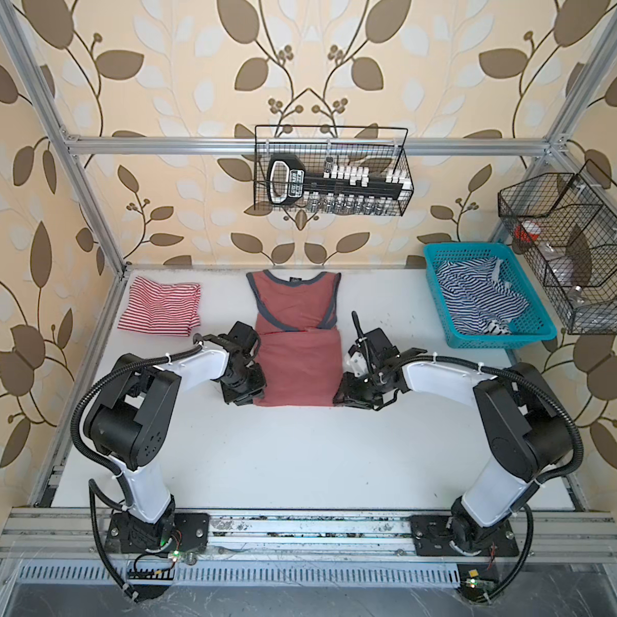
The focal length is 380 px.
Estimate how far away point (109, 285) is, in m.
1.246
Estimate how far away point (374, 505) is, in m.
0.796
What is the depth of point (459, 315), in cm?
108.2
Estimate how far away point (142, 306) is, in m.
1.090
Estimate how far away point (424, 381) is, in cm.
64.3
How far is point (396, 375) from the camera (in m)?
0.703
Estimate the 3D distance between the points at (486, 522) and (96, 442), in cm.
62.2
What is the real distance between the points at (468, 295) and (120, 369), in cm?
98.5
